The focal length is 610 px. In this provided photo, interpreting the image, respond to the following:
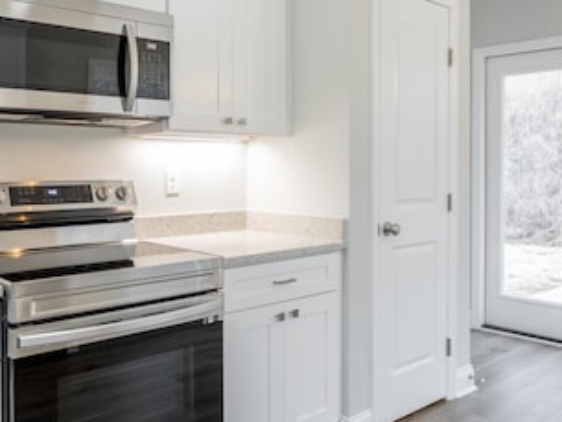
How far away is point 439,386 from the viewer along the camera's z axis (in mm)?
3425

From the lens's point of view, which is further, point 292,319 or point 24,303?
point 292,319

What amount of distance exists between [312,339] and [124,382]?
97 centimetres

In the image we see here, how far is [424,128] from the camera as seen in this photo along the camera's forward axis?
323cm

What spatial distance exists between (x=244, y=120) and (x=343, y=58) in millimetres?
532

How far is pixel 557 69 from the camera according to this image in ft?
14.5

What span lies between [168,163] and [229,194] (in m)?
0.41

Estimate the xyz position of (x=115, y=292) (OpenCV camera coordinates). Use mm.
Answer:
(-527, 255, 1912)

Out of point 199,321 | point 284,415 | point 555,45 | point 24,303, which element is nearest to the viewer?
point 24,303

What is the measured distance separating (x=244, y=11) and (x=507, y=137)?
2.67m

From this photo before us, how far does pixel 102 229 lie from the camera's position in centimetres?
255

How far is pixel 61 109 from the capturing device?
2.12 metres

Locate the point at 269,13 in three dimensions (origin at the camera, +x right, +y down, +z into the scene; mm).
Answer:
(-59, -942, 2903)

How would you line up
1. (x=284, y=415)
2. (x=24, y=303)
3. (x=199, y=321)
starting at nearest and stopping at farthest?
(x=24, y=303) → (x=199, y=321) → (x=284, y=415)

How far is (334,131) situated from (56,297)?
1545 millimetres

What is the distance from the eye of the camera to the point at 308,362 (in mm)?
2680

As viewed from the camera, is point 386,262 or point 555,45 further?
point 555,45

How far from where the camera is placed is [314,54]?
2.93m

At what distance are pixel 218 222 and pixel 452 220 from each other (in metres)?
1.29

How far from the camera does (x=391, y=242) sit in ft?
10.0

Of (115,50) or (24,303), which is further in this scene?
(115,50)

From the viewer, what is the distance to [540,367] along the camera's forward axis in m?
4.03

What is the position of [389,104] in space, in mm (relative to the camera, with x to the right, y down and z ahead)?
(515, -518, 3009)
